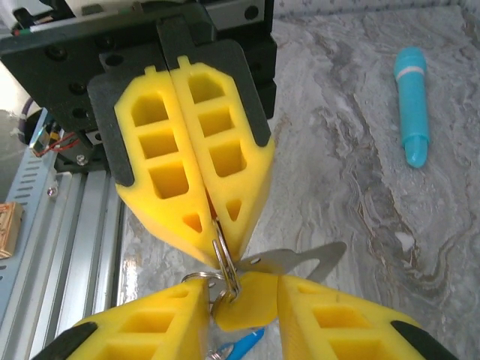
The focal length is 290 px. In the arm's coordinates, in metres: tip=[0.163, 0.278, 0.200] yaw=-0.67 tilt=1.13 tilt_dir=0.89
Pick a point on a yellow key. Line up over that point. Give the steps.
Yellow key: at (247, 304)
Spot straight below the gripper: (243, 303)
Error right in the image ≈ 0.001 m
Error up in the image ≈ 0.000 m
Image right, in the arm's axes = (cos(yaw), sin(yaw)) = (cos(-0.67), sin(-0.67)) = (0.784, -0.621)
Image up, in the arm's axes = (-sin(yaw), cos(yaw)) = (0.621, 0.784)
Move = error right × image right + error up × image up = 0.001 × (0.784, -0.621) + 0.000 × (0.621, 0.784) = (0.001, -0.001) m
Goal = tip + move = (0.163, 0.278) + (0.001, -0.001) = (0.164, 0.277) m
Length of the move = √(0.001² + (-0.001)²) = 0.001 m
Lined up before moving (within 0.02 m)? 0.001 < 0.02, so yes
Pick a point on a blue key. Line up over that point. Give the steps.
Blue key: at (244, 343)
Spot straight below the gripper: (243, 303)
Error right in the image ≈ 0.006 m
Error up in the image ≈ 0.017 m (as if seen from straight overhead; perspective puts the point's pixel below the landing spot)
Image right, in the arm's axes = (cos(yaw), sin(yaw)) = (cos(-0.67), sin(-0.67)) = (0.784, -0.621)
Image up, in the arm's axes = (-sin(yaw), cos(yaw)) = (0.621, 0.784)
Move = error right × image right + error up × image up = 0.006 × (0.784, -0.621) + 0.017 × (0.621, 0.784) = (0.015, 0.010) m
Goal = tip + move = (0.163, 0.278) + (0.015, 0.010) = (0.178, 0.288) m
Length of the move = √(0.015² + 0.010²) = 0.018 m
Lined up before moving (within 0.02 m)? 0.018 < 0.02, so yes
